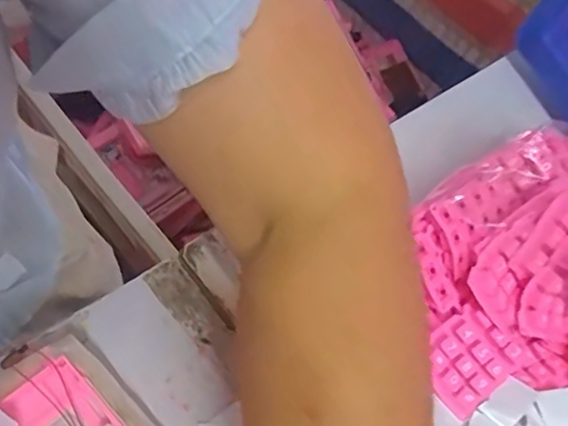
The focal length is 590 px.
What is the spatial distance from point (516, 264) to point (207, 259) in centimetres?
18.2

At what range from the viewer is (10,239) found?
16.06 inches

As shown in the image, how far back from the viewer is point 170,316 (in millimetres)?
361

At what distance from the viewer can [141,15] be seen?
190 mm

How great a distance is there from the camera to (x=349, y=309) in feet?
0.72

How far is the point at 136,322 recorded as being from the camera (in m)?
0.35

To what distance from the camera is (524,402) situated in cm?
37.1

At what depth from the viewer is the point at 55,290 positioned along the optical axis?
42.9 cm

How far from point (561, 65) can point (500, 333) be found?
23.9cm

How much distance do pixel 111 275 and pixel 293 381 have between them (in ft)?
1.17

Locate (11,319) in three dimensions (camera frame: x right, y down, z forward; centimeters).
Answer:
(-20.1, 7.8, 40.2)

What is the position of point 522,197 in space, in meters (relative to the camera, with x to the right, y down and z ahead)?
(0.148, -0.008, 0.410)

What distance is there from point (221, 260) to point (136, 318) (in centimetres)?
6.6

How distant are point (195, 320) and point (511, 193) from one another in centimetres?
21.4

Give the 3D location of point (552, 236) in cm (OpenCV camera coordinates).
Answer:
(14.7, 1.5, 36.0)

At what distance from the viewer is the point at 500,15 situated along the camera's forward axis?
3.748 ft

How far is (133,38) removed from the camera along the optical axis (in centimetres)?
19.7
